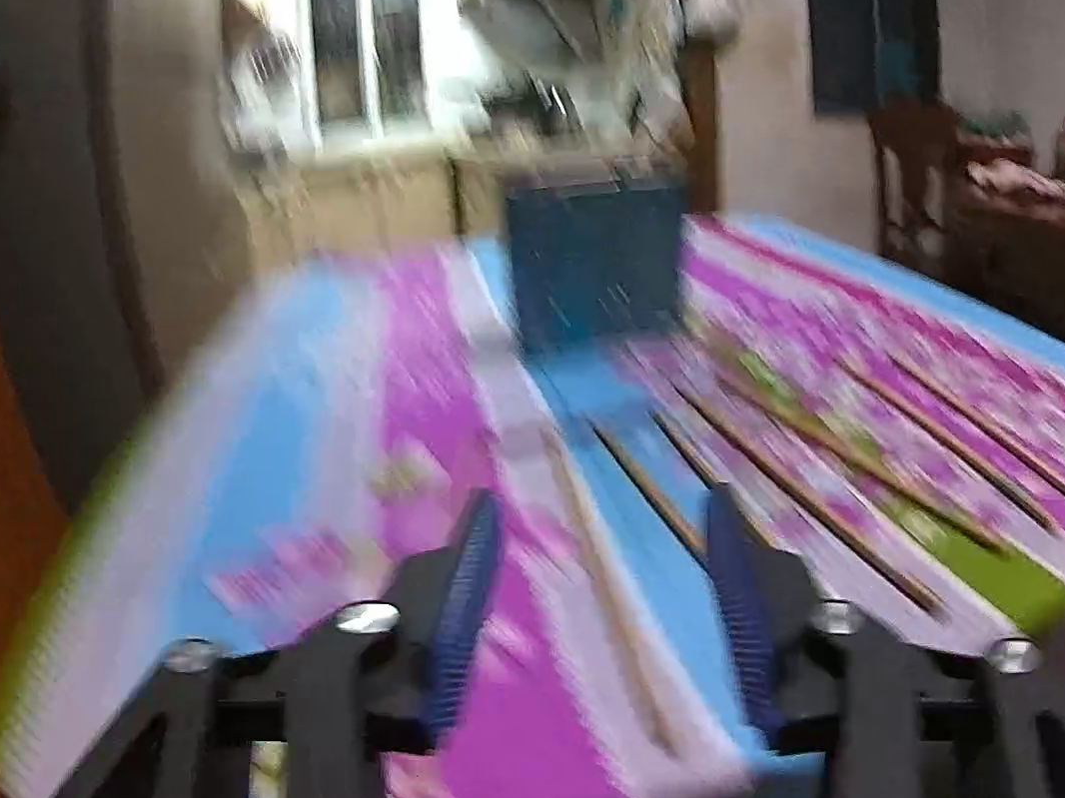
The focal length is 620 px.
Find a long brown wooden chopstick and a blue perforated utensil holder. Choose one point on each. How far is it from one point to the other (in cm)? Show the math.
Long brown wooden chopstick: at (913, 590), depth ≈ 23.1 cm
Blue perforated utensil holder: at (591, 248), depth ≈ 45.9 cm
Gap in the image plane ≈ 23.1 cm
Depth gap = 45.9 - 23.1 = 22.8 cm
Straight-line distance = sqrt(gap in the image plane^2 + depth gap^2) = sqrt(23.1^2 + 22.8^2) = 32.5 cm
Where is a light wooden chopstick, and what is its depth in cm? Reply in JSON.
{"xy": [630, 648], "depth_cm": 22.0}
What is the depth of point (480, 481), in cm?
33.3
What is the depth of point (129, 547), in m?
0.261
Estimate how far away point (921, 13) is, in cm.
199.7
